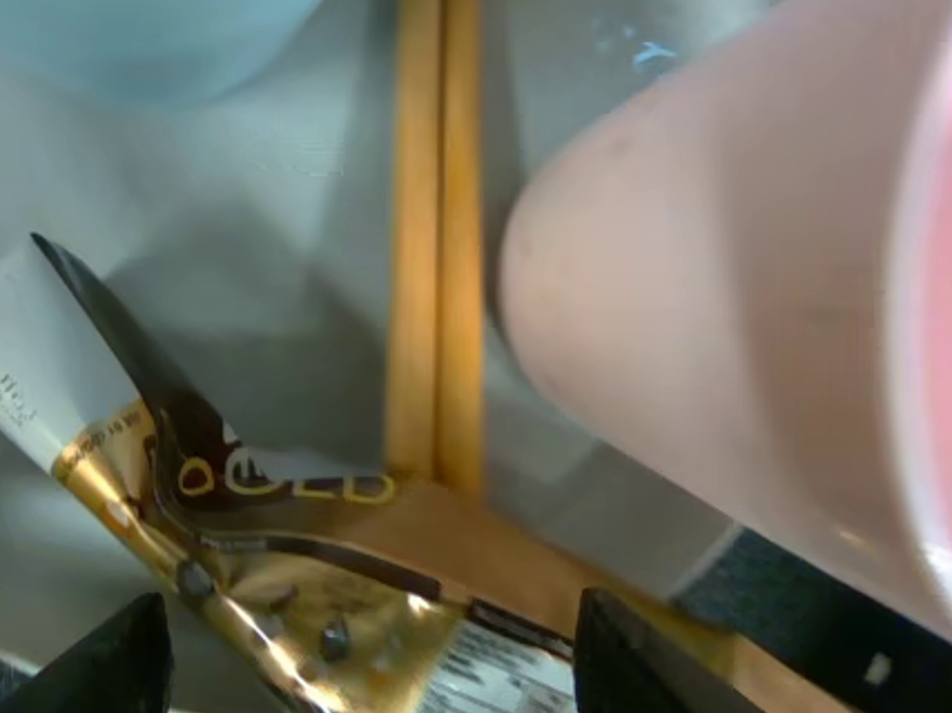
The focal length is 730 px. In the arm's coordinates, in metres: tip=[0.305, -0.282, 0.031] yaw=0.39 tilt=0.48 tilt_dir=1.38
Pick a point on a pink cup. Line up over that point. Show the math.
Pink cup: at (794, 264)
Where the gripper would land: (371, 629)
Error right in the image ≈ 0.022 m
Error up in the image ≈ 0.045 m
Image right, in the arm's axes = (cos(yaw), sin(yaw)) = (cos(0.39), sin(0.39)) = (0.925, 0.380)
Image up, in the arm's axes = (-sin(yaw), cos(yaw)) = (-0.380, 0.925)
Move = error right · image right + error up · image up = 0.022 · (0.925, 0.380) + 0.045 · (-0.380, 0.925) = (0.003, 0.050) m
New position = tip + move = (0.305, -0.282) + (0.003, 0.050) = (0.308, -0.232) m
Distance to move = √(0.003² + 0.050²) = 0.050 m
Lined up before the move (within 0.02 m)? 0.050 ≥ 0.02, so no
